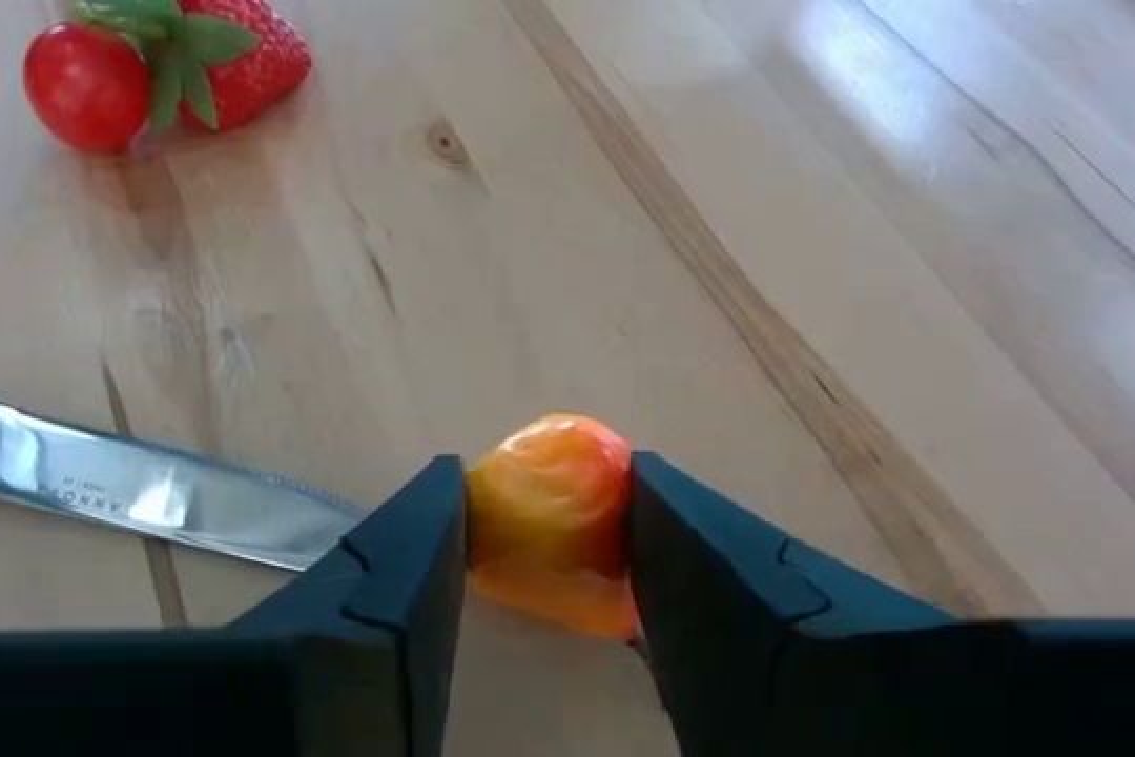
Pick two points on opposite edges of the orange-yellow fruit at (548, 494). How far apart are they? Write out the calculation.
Actual size ≈ 3.2 cm
Edges: (545, 417), (555, 623)
Size in the image = √((555 − 545)² + (623 − 417)²) = 206 px
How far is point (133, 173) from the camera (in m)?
0.150
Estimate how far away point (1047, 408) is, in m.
0.144
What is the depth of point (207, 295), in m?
0.137
